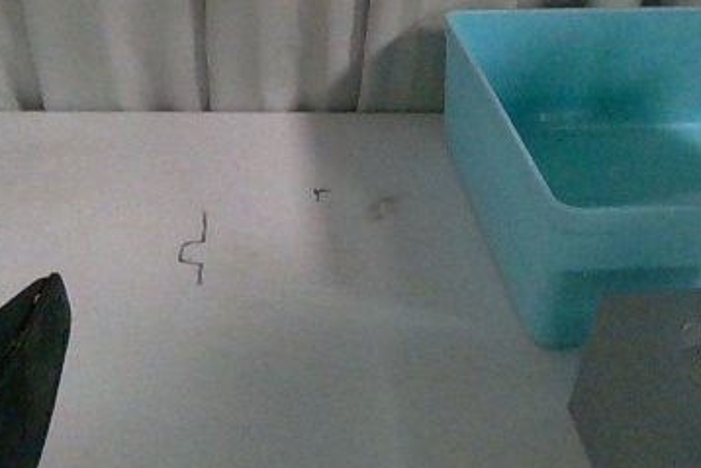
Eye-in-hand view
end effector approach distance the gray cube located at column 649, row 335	16.2 centimeters
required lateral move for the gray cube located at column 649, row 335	right
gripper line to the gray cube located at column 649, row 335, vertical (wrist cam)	down by 17.4 centimeters
